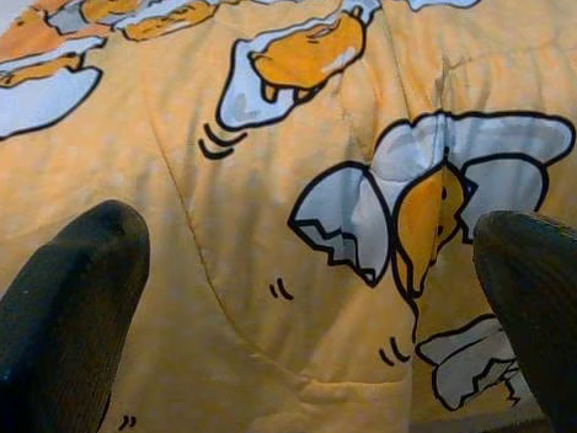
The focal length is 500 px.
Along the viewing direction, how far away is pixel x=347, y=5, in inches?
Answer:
21.9 inches
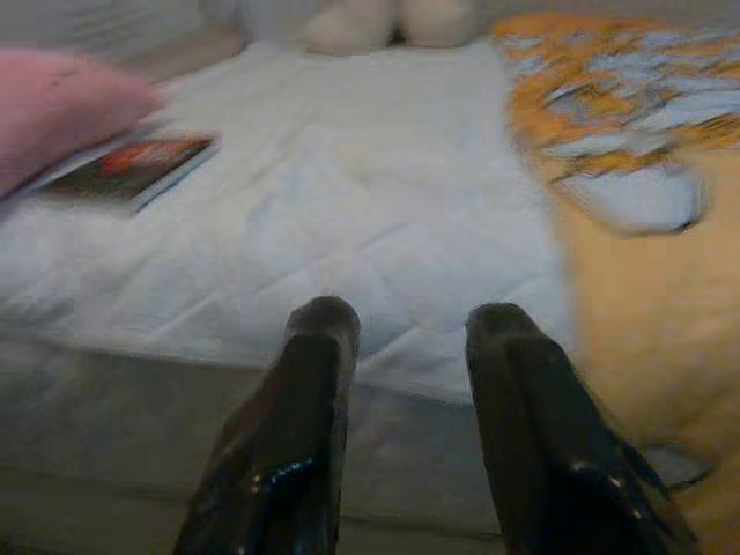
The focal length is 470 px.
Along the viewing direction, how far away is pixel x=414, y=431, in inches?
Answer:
16.3 inches
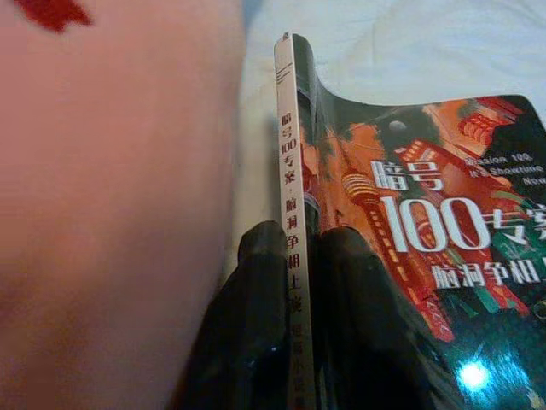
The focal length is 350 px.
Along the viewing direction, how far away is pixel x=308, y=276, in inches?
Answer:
3.3 inches
